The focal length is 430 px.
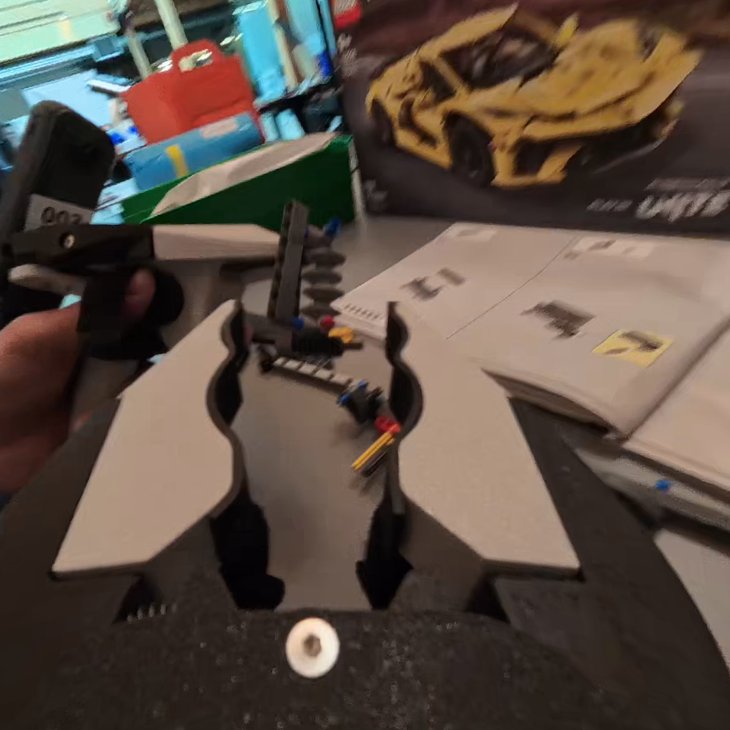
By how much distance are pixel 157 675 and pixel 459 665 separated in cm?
3.3

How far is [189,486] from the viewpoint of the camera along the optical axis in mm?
71

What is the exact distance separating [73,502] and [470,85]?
0.473 metres

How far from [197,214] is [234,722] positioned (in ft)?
1.633

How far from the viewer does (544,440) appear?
8.7 cm

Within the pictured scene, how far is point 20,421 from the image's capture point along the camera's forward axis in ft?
0.634

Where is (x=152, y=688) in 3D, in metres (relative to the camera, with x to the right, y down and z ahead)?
(-0.023, 0.035, 0.045)

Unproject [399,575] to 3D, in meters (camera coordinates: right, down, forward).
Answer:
(0.013, 0.092, 0.196)

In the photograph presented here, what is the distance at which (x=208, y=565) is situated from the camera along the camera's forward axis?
6.9cm

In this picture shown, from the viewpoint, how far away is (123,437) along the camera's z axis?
0.079m

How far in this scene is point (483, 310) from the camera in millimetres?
337

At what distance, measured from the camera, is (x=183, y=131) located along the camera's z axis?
3.979ft

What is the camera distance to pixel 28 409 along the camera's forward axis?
19.3 cm

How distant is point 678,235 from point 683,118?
0.089 meters

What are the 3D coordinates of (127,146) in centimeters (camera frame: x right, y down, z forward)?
(-190.4, -175.7, 319.9)

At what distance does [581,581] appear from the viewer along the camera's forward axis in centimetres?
6.5
